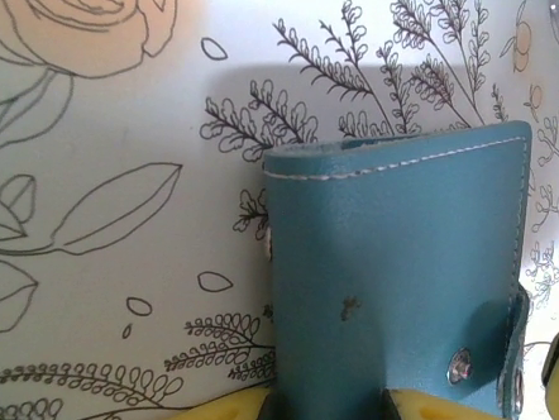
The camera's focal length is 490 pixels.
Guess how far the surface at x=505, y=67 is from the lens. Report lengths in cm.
13.3cm
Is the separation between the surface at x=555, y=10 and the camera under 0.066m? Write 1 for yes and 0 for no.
0
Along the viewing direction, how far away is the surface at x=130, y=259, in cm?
7.4cm
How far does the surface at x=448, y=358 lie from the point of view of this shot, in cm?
10.1cm
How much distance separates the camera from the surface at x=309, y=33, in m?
0.088m
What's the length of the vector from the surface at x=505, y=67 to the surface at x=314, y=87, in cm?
7.2cm
